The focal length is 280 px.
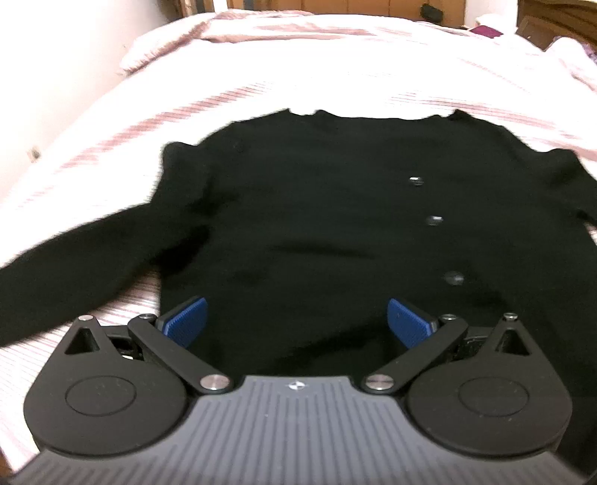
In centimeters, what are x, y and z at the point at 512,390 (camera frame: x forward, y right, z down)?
(4.6, 5.3, 3.8)

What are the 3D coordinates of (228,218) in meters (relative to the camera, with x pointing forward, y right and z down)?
(0.231, -0.058, -0.016)

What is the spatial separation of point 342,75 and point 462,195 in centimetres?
31.5

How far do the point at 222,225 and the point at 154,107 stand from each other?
1.085 ft

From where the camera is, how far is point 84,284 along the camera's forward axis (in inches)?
7.64

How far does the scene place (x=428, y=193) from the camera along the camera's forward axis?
23.5 centimetres

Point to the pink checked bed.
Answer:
(336, 71)

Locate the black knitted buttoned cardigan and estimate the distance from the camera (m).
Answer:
[317,224], 0.220 m

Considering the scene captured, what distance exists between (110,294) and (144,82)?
0.648m

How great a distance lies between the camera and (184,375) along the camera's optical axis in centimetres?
6.3

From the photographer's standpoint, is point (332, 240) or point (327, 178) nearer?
point (332, 240)

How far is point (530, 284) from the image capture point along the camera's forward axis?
0.538 ft

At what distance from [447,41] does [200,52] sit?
861 millimetres

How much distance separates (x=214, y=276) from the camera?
0.195m

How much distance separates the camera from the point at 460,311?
0.527ft

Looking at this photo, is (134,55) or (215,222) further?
(134,55)

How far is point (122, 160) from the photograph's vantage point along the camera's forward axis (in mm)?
318

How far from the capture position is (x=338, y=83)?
40.4 cm
